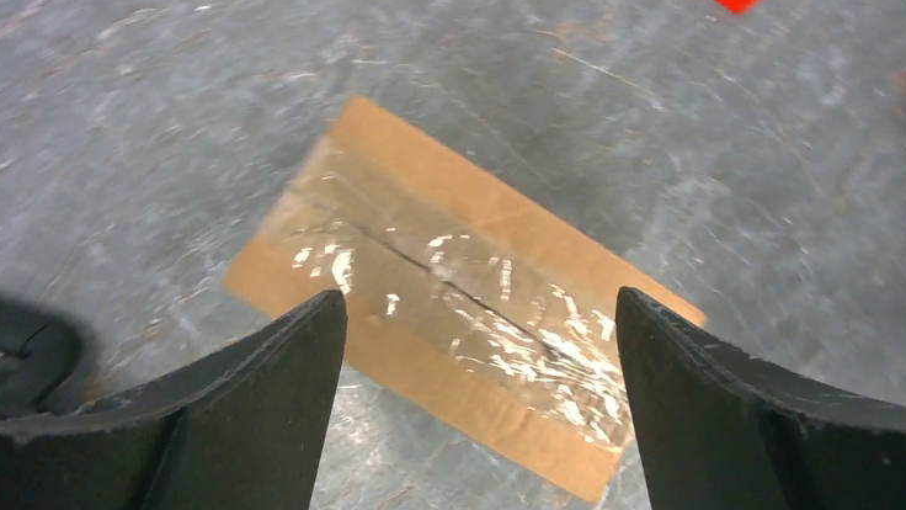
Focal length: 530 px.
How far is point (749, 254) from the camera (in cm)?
36.4
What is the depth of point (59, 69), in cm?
31.4
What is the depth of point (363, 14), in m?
0.340
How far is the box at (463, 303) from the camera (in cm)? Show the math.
Physical span ≈ 9.5 cm
Edges: (405, 397), (527, 200)
Span in the image = sqrt((527 - 405)^2 + (397 - 200)^2) = 232 px
Depth = focal length * physical span / span in the image = 530 * 9.5 / 232 = 21.7 cm
